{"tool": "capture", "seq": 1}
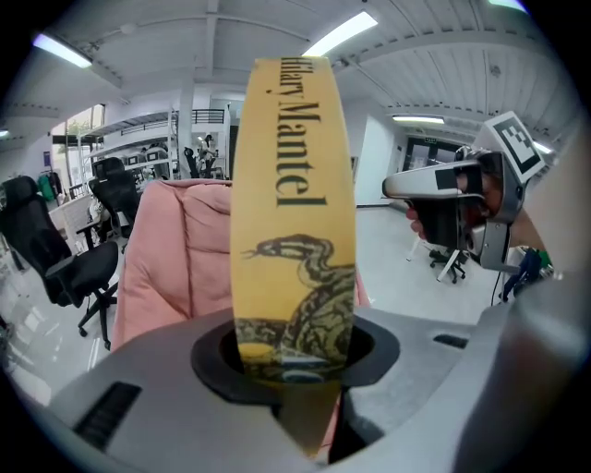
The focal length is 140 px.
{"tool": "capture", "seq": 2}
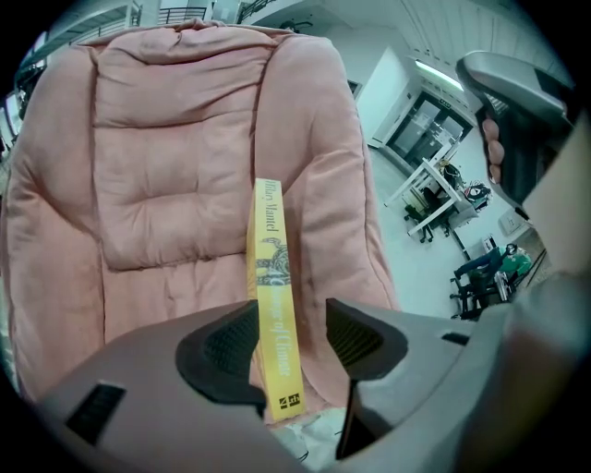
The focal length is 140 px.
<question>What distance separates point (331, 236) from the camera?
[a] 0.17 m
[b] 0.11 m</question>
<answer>a</answer>
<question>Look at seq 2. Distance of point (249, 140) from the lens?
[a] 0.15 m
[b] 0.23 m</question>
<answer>b</answer>
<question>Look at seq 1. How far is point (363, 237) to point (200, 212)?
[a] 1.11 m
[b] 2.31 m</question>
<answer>b</answer>
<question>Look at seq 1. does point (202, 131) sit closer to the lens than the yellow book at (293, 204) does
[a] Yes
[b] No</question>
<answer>b</answer>
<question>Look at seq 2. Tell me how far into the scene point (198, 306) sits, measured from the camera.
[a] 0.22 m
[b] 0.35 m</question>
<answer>a</answer>
